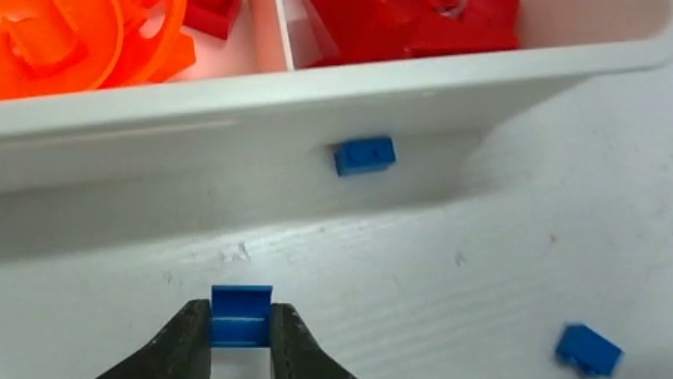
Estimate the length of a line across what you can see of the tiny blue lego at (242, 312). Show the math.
Physical size ≈ 1.6 cm
Endpoints: (242, 286), (242, 347)
Size in pixels = 347 - 286 = 61 px
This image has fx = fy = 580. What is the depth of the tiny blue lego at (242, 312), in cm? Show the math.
Depth = focal length · physical size / size in pixels = 580 · 1.6 / 61 = 15.2 cm
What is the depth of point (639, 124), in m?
0.20
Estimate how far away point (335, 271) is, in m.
0.18
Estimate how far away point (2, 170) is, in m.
0.14
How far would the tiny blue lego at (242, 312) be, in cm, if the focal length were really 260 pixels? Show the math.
Depth = focal length · physical size / size in pixels = 260 · 1.6 / 61 = 6.8 cm
